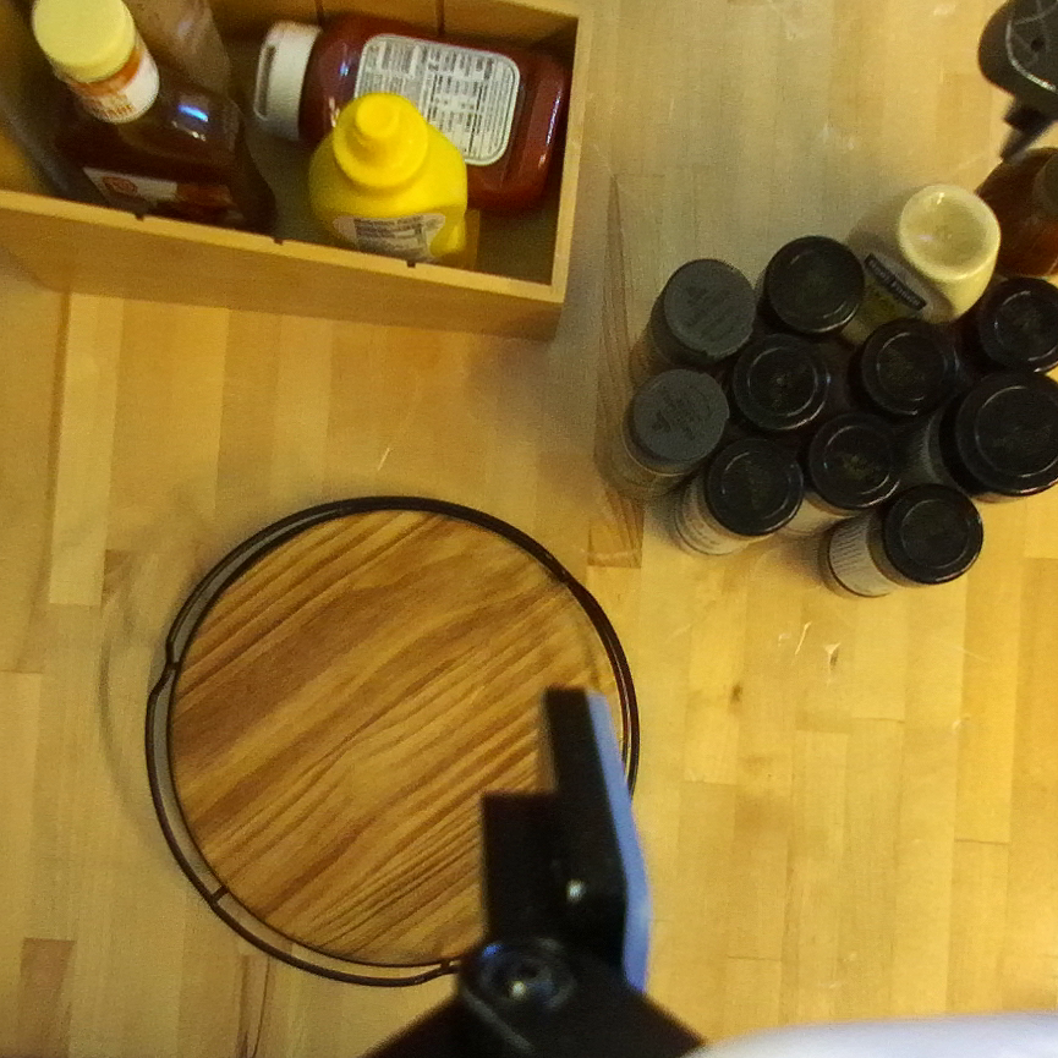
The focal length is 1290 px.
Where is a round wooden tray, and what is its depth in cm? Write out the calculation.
Location: (382, 630)
Endpoints: (207, 899), (541, 547)
Apparent size = sqrt((541 - 207)^2 + (899 - 547)^2) = 485 px
True size: about 24.5 cm
Distance from the camera = focal length * true size / apparent size = 1290 * 24.5 / 485 = 65.2 cm
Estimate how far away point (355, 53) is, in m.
0.619
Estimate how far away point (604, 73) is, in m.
0.679
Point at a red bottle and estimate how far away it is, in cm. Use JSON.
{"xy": [487, 93], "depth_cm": 61.6}
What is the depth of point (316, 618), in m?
0.649
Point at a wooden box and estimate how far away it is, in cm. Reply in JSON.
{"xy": [96, 250], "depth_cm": 60.6}
